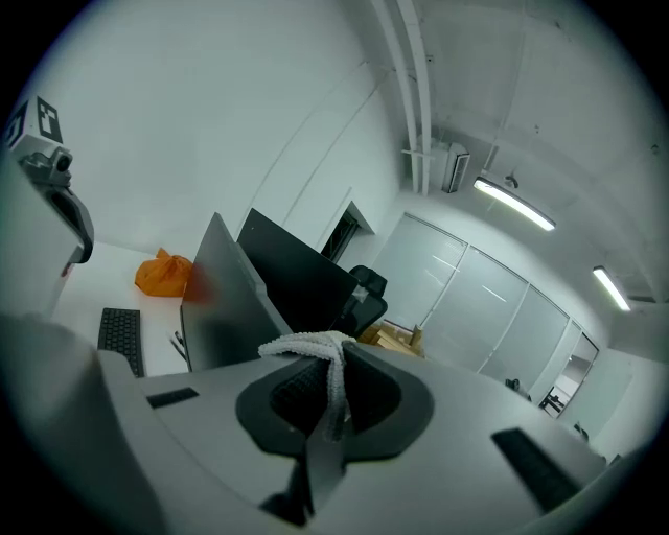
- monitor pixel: column 225, row 303
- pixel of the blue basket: Not in the image.
